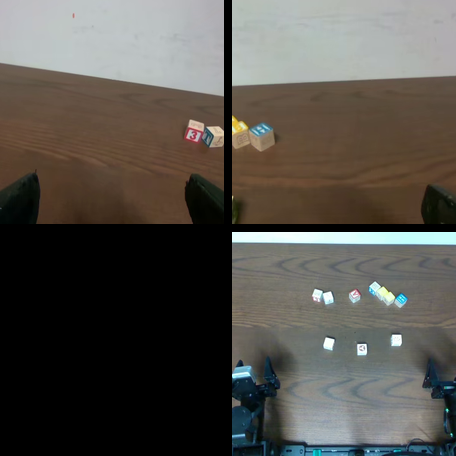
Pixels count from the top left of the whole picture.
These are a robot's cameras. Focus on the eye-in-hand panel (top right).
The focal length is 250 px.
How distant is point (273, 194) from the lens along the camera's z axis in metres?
0.303

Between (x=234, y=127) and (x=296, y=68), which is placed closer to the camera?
(x=234, y=127)

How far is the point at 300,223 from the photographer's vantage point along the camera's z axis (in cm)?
27.0

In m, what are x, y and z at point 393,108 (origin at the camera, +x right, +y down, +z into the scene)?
(0.094, -0.007, 0.510)

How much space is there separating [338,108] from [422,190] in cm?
23.3

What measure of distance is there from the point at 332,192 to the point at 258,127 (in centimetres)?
15.6

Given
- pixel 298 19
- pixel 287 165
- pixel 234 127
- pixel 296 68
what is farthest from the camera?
pixel 296 68

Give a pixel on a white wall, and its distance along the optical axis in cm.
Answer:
(298, 28), 53.3 cm

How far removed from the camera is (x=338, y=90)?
574mm

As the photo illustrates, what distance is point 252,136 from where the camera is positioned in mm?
365

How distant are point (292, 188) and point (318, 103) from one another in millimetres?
240

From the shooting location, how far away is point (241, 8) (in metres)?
0.495

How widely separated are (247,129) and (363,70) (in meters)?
0.327

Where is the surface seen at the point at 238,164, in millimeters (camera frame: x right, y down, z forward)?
(-158, 79, 345)

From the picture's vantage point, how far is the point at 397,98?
1.792 ft

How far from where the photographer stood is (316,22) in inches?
20.97

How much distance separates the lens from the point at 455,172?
1.183 ft

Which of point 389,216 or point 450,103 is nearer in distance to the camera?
point 389,216
